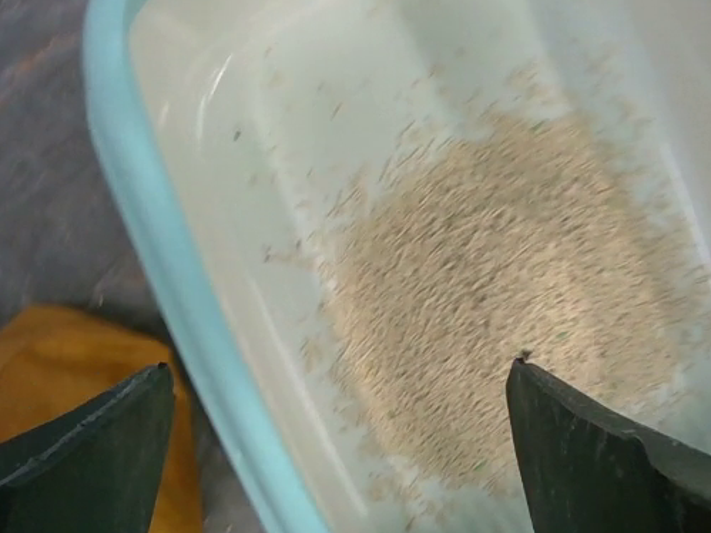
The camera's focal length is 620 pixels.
> From where this photo was taken, how far away is pixel [505, 252] in centimeters?
38.8
> Does the gap between the lens and pixel [291, 56] exceed 70 centimetres?
No.
> Compute the depth of pixel [294, 508] in camera coordinates. (Unit: centimeters)
26.9
> What's the z-distance of pixel [284, 311] from the camera in centimeters?
39.5
> Compare pixel [688, 414] with pixel [99, 20]: which one is closer to the camera?
pixel [99, 20]
> Distance of pixel [291, 56] relative to pixel [529, 327] in centimeters?
22.5
> What's the camera's distance to pixel [529, 327] in centimeters?
39.1
> How much distance lies between pixel [99, 20] and pixel [505, 252], point to point in centimeters?
26.3
